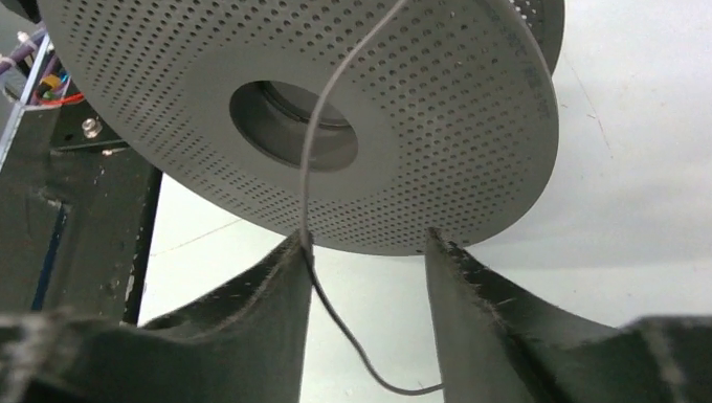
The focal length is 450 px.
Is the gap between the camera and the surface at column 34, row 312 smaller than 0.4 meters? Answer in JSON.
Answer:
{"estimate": true}
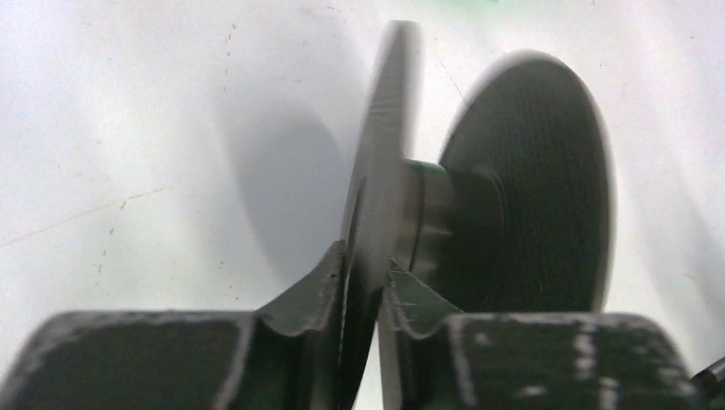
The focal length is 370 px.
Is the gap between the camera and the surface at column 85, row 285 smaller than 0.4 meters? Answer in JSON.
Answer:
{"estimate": true}
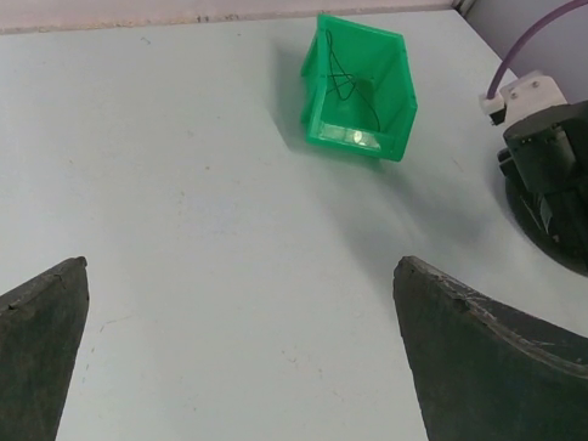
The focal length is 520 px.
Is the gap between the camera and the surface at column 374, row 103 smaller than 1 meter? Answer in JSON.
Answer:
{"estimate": true}
